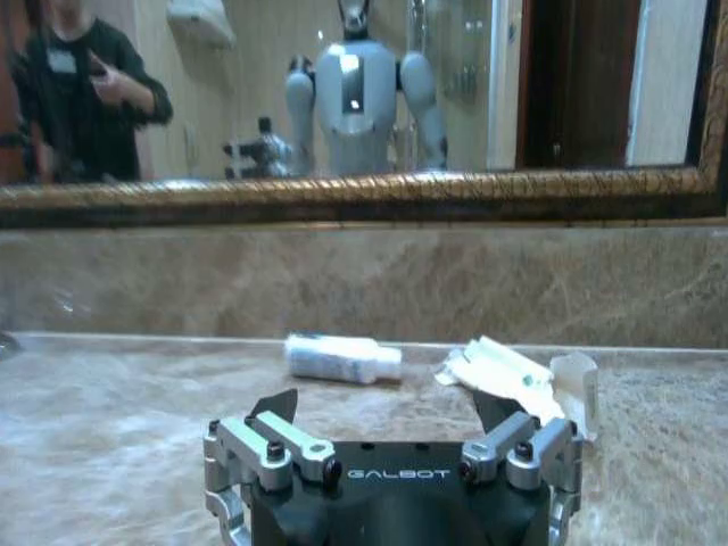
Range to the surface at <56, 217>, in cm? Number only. 55.7
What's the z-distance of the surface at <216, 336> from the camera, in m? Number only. 0.561
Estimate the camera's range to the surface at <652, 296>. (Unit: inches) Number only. 18.9
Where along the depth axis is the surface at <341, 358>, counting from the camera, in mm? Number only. 431
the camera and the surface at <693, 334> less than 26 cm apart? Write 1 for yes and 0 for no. 0
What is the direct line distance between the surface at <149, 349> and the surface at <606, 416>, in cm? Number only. 58.4
